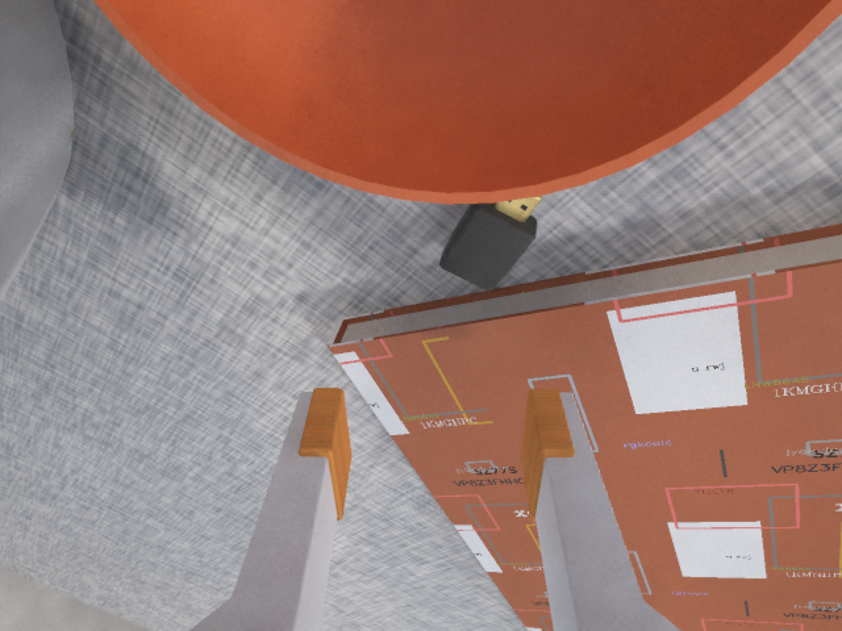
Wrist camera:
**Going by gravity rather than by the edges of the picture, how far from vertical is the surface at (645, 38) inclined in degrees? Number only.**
37

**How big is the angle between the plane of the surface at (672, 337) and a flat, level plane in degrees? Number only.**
0

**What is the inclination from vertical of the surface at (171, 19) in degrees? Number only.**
11

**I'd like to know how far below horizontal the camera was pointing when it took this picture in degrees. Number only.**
45

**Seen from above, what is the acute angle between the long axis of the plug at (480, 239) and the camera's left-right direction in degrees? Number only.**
66

